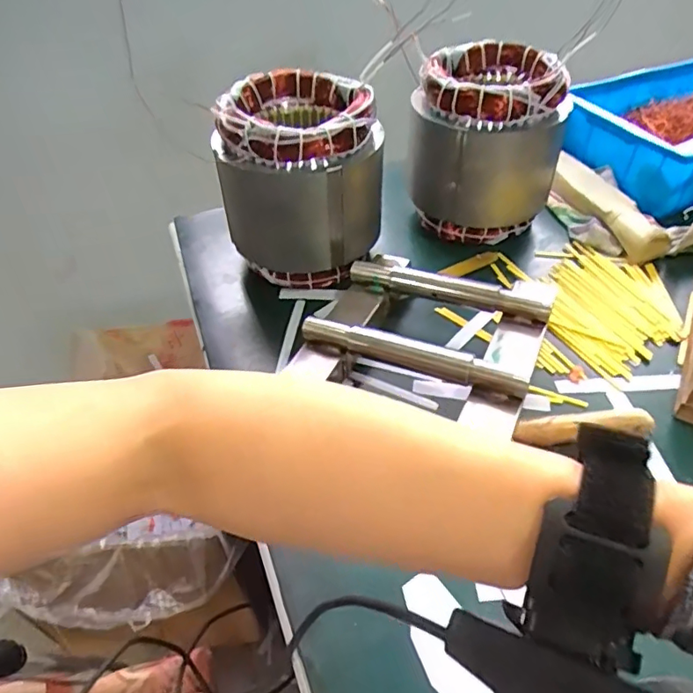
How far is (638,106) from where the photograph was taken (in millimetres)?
707

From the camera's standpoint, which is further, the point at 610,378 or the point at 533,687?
the point at 610,378

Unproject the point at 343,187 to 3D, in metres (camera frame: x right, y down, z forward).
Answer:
(-0.003, -0.138, 0.465)

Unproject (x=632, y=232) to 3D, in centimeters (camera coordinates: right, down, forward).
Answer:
(29.6, -11.8, 55.4)

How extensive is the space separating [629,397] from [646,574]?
320 millimetres

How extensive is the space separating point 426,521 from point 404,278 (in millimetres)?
318

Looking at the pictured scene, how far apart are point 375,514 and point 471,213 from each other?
438mm

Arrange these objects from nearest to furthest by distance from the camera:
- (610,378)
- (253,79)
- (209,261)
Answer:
(610,378) → (253,79) → (209,261)

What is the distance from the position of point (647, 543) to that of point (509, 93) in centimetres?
44.5

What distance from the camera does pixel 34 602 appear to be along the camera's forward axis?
62.6cm

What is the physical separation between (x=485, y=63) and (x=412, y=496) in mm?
546

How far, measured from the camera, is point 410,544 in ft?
0.658

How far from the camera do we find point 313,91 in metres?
0.541

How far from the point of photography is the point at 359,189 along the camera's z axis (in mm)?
480

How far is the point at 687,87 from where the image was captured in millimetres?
738

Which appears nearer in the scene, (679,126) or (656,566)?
(656,566)

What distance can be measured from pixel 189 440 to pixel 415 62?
458 mm

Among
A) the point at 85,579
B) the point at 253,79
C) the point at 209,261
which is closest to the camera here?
the point at 253,79

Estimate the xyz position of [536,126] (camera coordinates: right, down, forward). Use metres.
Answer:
(0.183, -0.212, 0.514)

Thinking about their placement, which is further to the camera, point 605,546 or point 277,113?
point 277,113

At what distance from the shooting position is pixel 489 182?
0.546 m

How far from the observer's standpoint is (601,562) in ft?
0.527

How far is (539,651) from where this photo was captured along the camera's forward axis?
0.183 meters
